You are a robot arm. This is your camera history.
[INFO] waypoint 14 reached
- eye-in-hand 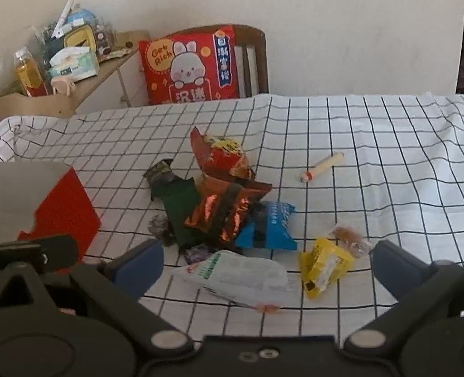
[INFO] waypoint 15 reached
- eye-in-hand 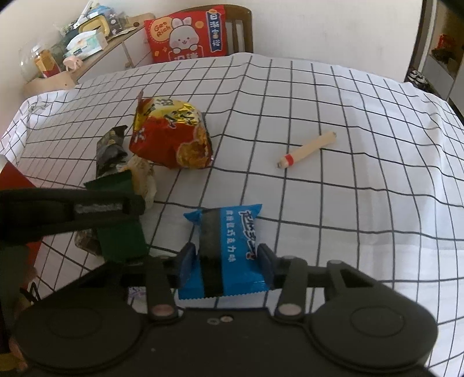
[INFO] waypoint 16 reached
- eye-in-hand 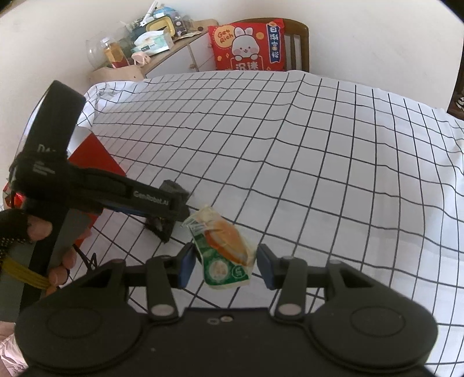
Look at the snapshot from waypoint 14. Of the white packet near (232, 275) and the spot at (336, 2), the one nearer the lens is the white packet near (232, 275).
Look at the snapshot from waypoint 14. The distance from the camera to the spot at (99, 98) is 0.922 meters.
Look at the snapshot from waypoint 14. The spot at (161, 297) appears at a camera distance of 0.365 meters.
